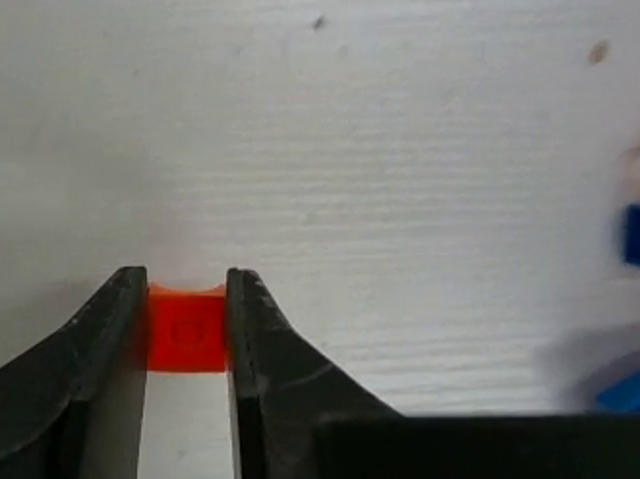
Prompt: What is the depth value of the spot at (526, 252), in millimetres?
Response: 198 millimetres.

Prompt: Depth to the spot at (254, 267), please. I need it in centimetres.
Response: 18.3 centimetres.

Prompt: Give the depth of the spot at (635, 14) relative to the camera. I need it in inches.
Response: 7.7 inches.

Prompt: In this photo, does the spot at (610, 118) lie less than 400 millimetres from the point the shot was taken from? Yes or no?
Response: Yes.

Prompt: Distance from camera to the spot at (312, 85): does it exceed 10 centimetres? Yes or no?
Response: Yes.

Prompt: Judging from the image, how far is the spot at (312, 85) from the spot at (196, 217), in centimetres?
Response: 4.2 centimetres.

